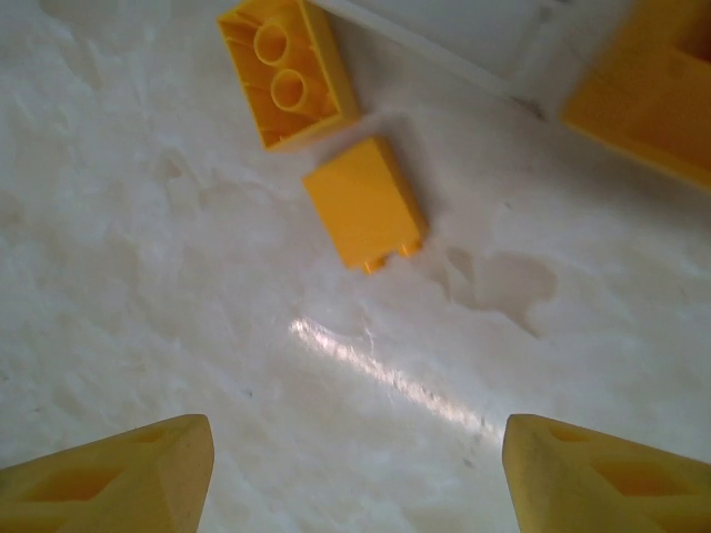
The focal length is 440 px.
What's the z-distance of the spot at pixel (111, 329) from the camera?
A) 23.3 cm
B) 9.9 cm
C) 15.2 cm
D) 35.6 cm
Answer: A) 23.3 cm
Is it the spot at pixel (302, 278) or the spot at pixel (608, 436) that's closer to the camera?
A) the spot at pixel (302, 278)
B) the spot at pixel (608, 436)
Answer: B) the spot at pixel (608, 436)
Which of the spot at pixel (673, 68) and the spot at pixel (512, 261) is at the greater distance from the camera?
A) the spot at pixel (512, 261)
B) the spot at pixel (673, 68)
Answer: A) the spot at pixel (512, 261)
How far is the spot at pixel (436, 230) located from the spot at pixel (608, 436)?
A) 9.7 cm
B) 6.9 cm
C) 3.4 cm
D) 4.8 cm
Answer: A) 9.7 cm
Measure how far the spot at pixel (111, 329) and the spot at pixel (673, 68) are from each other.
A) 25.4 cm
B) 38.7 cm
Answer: A) 25.4 cm
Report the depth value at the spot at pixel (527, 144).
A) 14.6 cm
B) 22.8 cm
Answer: A) 14.6 cm
